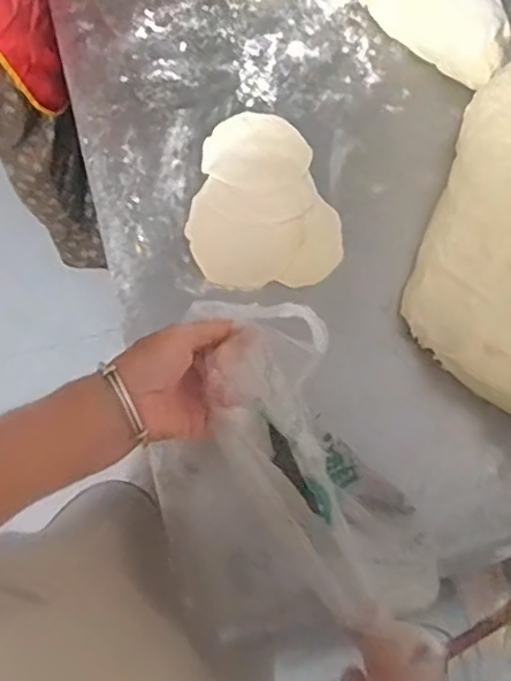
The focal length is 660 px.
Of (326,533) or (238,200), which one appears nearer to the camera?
(326,533)

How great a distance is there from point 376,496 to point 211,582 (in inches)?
7.62

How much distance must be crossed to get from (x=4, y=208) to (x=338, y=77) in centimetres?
143.7

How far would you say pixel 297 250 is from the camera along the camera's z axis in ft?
2.343

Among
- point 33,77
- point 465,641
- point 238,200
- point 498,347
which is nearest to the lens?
point 465,641

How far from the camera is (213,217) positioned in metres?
0.721

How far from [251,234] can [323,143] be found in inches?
5.88

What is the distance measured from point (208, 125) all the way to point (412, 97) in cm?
24.5

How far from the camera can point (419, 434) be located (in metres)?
0.686

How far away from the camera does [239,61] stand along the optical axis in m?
0.775

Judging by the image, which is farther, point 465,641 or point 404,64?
point 404,64

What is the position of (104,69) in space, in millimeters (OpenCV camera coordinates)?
(-181, -326, 787)

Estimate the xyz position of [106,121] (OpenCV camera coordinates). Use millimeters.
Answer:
(-174, -257, 770)

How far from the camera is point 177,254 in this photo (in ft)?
2.354

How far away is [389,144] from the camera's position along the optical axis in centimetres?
76.2

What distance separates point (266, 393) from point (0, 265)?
5.470ft

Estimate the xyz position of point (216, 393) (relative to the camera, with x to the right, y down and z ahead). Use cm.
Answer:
(-2.8, 3.9, 49.3)

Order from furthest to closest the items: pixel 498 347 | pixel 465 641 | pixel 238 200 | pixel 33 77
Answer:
pixel 33 77
pixel 238 200
pixel 498 347
pixel 465 641

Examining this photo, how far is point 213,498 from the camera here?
675 millimetres

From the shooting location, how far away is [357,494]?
1.995 feet

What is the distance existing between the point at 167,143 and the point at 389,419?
1.307 ft

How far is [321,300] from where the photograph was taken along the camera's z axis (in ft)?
2.355

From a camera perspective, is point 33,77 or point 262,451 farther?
point 33,77
